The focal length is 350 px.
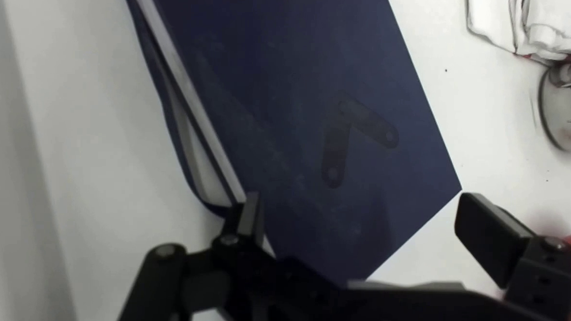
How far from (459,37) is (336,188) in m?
0.193

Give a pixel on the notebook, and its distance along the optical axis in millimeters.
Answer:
(297,76), 173 millimeters

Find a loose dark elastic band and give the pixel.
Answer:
(168, 119)

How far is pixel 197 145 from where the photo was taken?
0.177m

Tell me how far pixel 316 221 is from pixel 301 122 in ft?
0.158

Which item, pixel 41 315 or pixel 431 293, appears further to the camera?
pixel 41 315

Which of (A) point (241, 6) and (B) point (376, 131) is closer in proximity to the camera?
(A) point (241, 6)

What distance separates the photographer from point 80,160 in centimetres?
15.1

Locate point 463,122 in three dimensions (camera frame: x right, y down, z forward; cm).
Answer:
(14.1, -3.0, 27.8)

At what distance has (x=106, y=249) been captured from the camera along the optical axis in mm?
153

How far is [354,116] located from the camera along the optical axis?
0.618 feet

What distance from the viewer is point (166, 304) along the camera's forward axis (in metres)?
0.088

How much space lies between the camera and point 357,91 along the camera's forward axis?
19.1 cm

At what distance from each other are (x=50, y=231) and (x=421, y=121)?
19.7cm

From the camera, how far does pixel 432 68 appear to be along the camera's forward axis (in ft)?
0.873

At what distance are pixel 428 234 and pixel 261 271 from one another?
7.42 inches

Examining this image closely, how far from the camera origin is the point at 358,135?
0.619ft

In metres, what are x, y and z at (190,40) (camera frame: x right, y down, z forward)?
(-0.039, -0.049, 0.148)

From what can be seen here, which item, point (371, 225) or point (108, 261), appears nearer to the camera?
point (108, 261)
